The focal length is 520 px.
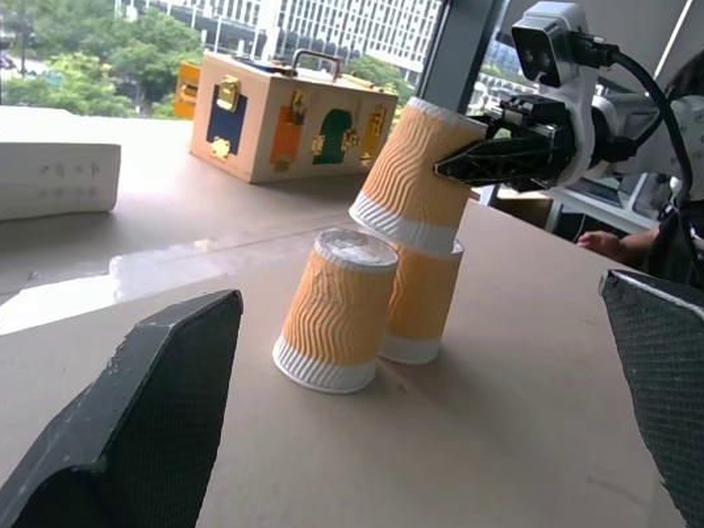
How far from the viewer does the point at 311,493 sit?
0.805 feet

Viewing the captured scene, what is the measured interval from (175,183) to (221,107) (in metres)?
0.133

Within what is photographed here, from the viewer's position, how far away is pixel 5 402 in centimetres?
24.8

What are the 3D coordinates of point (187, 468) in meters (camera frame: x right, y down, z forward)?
(-0.023, 0.029, 0.074)

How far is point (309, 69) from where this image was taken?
72.3cm

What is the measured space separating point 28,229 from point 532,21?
0.395 m

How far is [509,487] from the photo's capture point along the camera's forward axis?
0.282m

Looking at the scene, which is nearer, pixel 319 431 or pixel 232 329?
pixel 232 329

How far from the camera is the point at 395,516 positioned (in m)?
0.245

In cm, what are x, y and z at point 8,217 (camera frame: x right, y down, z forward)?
(-25.8, -3.5, 40.1)

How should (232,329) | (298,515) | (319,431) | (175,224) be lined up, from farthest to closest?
(175,224) → (319,431) → (298,515) → (232,329)

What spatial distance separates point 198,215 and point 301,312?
246mm

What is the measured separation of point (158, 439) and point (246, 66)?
613 millimetres

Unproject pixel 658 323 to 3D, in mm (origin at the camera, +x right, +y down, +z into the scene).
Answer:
(48, 9, 80)

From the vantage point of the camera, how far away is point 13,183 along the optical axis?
0.391m

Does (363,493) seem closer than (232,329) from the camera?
No

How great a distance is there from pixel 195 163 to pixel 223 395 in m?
0.614

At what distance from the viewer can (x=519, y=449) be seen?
0.316m

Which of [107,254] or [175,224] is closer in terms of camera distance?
[107,254]

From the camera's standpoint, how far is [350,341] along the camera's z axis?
0.315 meters

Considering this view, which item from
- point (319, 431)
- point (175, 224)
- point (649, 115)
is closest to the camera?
point (319, 431)

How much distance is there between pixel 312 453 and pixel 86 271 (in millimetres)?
216

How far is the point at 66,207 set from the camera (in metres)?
0.434
